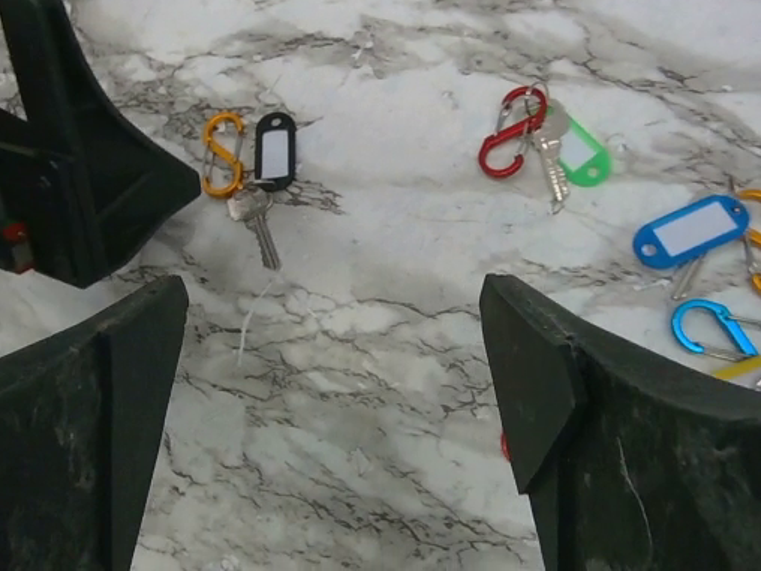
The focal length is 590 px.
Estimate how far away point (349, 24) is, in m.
0.342
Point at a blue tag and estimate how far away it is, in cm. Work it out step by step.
Location: (691, 230)
Opposite edges: (637, 256), (746, 207)
Span in pixels = √((746 - 637)² + (256 - 207)²) = 120 px
Real span ≈ 5.0 cm
Depth = focal length · real span / span in pixels = 590 · 5.0 / 120 = 24.6 cm
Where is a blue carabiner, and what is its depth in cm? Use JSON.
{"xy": [730, 330], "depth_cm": 23.8}
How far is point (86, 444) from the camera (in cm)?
9.4
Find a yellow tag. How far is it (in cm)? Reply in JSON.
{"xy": [752, 367], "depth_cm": 22.8}
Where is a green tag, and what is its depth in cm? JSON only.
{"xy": [581, 161], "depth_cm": 28.2}
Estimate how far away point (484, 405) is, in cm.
25.0
